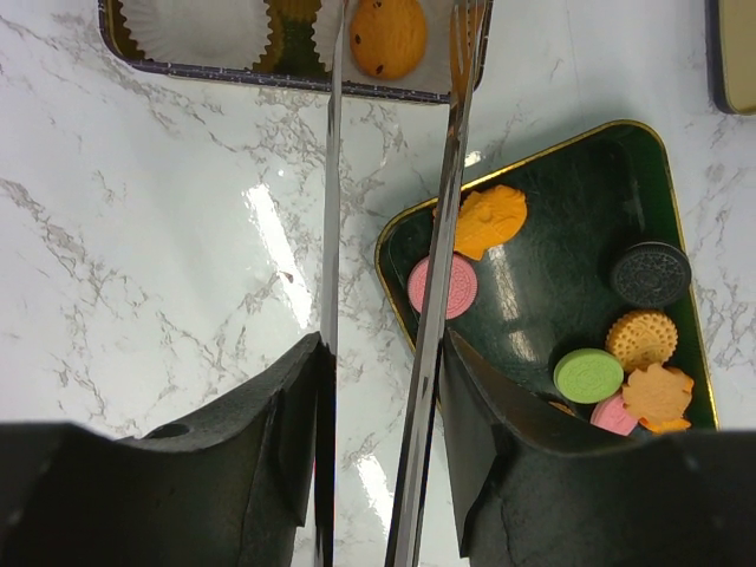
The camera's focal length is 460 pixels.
Looking at this shot, is the orange cookie at pixel (x=642, y=339) on the right side of the fingertips? yep
Between the tray at pixel (x=599, y=194) and the pink cookie at pixel (x=463, y=288), which sits farther from the robot's fingertips? tray
The orange cookie at pixel (x=642, y=339) remains still. In the picture, must the tray at pixel (x=599, y=194) travel down or up to get to it? down
